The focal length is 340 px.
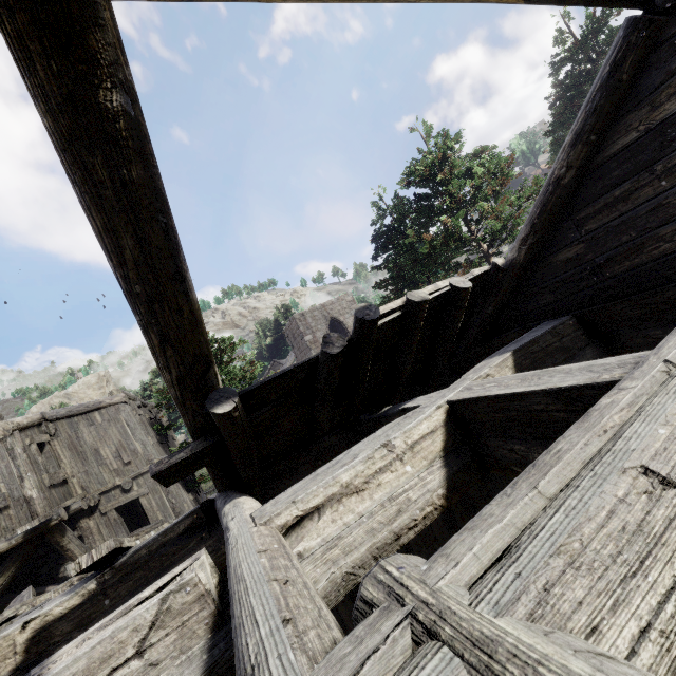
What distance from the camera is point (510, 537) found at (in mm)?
1119

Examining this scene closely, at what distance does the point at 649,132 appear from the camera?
338 centimetres

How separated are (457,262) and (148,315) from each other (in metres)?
11.8

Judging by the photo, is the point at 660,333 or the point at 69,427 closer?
the point at 660,333

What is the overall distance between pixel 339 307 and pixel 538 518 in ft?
94.3

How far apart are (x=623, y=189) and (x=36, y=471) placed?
13.5 metres

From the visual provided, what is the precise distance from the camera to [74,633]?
12.3 feet

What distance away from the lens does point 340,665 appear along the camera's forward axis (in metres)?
0.93

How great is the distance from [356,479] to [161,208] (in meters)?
2.41

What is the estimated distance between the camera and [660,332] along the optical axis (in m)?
3.69

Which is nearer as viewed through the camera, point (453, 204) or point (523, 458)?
point (523, 458)

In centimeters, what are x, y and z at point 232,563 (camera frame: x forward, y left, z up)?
(202, 63, -135)

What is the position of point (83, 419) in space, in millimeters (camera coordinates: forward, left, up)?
(11383, 8555, -2757)

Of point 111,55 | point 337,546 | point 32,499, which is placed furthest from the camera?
point 32,499

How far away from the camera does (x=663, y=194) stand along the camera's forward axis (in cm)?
342

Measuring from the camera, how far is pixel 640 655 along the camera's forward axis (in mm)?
772

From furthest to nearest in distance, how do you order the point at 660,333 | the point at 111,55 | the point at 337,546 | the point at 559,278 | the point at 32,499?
the point at 32,499 > the point at 559,278 > the point at 660,333 > the point at 337,546 > the point at 111,55

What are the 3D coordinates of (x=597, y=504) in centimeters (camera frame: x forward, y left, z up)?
(104, -80, -51)

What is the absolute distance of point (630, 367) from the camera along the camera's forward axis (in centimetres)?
195

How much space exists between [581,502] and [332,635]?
949 mm

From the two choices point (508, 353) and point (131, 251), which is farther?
point (508, 353)

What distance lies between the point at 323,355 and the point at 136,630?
7.96 ft

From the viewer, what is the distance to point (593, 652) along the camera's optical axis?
706mm
